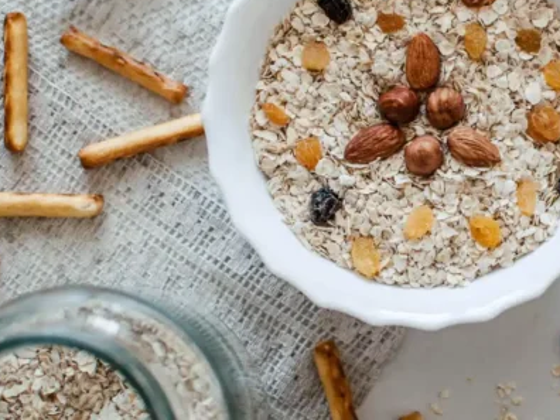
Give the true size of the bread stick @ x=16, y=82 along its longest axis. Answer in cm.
5

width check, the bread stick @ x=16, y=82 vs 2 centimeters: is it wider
No

